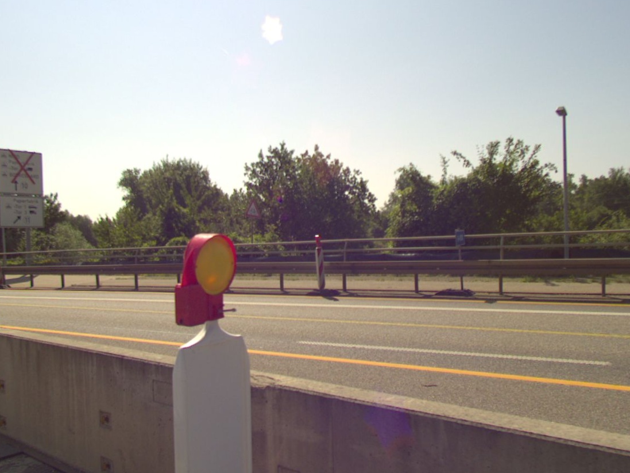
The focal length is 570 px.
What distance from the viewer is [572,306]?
37.9 ft

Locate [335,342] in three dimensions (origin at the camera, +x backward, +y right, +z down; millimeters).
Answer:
(-8728, 297, 1570)

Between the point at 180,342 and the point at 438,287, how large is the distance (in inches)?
340

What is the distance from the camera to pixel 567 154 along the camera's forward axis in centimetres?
1612

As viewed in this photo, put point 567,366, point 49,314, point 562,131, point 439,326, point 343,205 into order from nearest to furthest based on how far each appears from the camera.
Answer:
point 567,366 → point 439,326 → point 49,314 → point 562,131 → point 343,205

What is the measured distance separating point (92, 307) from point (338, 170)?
61.3 ft

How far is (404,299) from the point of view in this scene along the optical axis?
559 inches

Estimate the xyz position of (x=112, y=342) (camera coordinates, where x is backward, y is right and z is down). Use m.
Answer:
(-9.42, -3.40, 1.73)

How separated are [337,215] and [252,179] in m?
5.95

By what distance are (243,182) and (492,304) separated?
2143cm

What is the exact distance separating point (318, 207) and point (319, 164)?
4523mm

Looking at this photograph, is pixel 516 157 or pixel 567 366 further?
pixel 516 157

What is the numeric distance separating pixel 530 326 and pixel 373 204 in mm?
22522

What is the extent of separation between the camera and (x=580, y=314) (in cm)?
1056

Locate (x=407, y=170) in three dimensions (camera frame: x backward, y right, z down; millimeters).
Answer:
(-19493, 3095, -2146)

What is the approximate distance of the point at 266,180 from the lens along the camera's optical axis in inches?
1234

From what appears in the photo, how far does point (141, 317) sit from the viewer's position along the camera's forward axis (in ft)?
42.5

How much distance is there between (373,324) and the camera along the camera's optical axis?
408 inches

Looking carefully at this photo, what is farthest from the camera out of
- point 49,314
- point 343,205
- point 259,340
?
point 343,205

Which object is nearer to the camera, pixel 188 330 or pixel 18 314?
pixel 188 330

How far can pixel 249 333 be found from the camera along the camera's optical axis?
396 inches

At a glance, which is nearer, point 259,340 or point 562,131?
point 259,340

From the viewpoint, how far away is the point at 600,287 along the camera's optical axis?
44.9 feet
